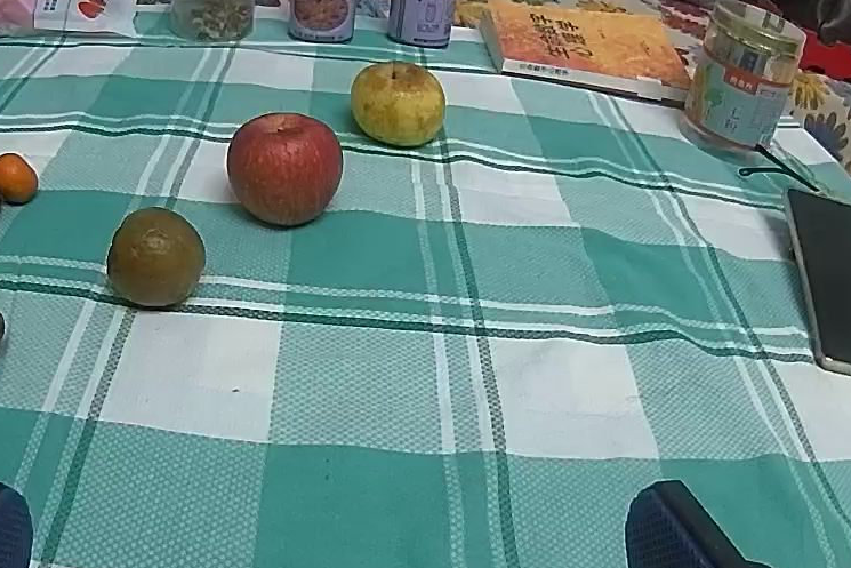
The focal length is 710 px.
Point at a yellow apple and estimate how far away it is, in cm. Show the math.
Position in the image: (398, 104)
Opposite edges: (350, 105), (444, 105)
Size in the image = 444 - 350 = 94 px
Physical size ≈ 6.7 cm
Depth = focal length · physical size / size in the image = 710 · 6.7 / 94 = 50.6 cm
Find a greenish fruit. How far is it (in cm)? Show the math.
Position in the image: (155, 258)
Opposite edges: (155, 207), (155, 309)
Size in the image = 309 - 207 = 102 px
Physical size ≈ 5.0 cm
Depth = focal length · physical size / size in the image = 710 · 5.0 / 102 = 34.8 cm
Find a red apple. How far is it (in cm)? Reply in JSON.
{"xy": [283, 167], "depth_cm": 38.2}
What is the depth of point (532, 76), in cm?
62.7
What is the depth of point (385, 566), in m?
0.250
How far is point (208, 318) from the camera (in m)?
0.349
